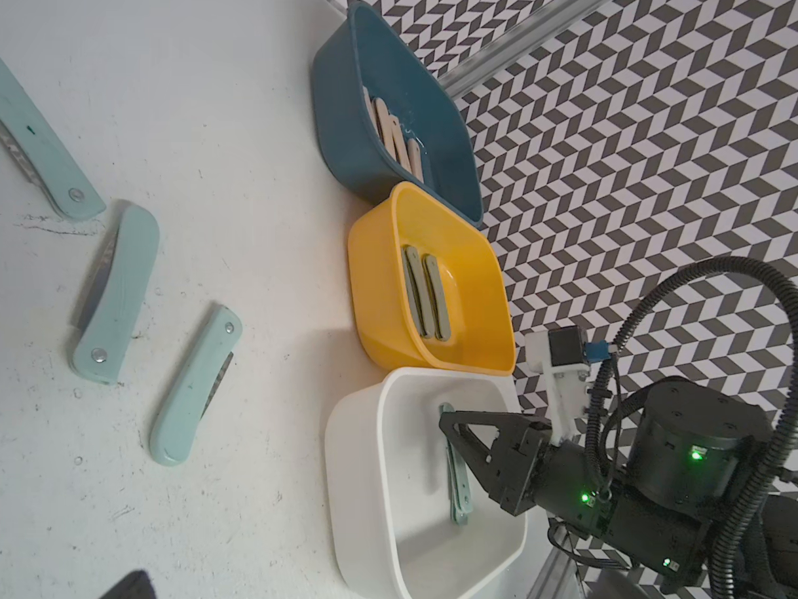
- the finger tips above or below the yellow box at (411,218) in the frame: below
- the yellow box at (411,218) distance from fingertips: 0.42 metres
